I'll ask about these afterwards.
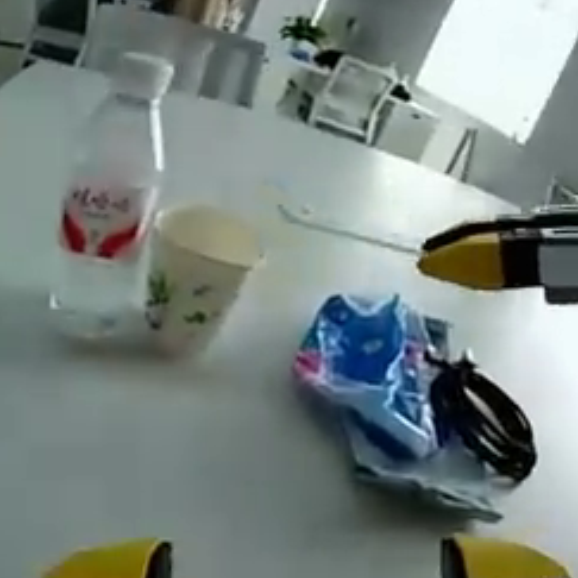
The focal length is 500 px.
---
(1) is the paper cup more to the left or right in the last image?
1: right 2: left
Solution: 2
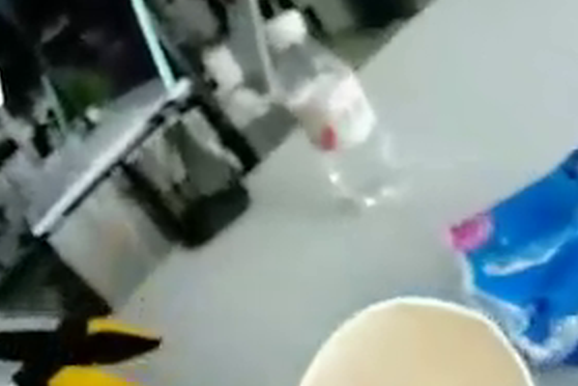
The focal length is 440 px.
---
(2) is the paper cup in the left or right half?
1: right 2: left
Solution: 1
